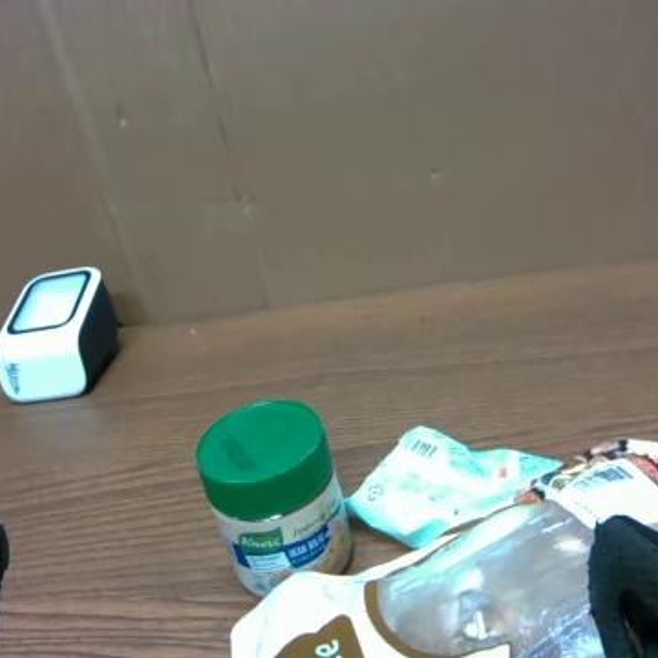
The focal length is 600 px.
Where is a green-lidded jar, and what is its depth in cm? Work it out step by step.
Position in the image: (264, 450)
Edge pixels: (248, 406), (298, 569)
Size in pixels = √((298 - 248)² + (569 - 406)²) = 170 px
Physical size ≈ 8.4 cm
Depth = focal length × physical size / size in pixels = 600 × 8.4 / 170 = 29.6 cm
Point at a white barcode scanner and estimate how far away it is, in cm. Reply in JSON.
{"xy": [55, 346], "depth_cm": 54.2}
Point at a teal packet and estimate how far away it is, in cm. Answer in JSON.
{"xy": [437, 483], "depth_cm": 32.9}
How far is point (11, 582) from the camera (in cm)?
35.8
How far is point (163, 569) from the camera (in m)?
0.343
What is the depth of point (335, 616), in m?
0.246
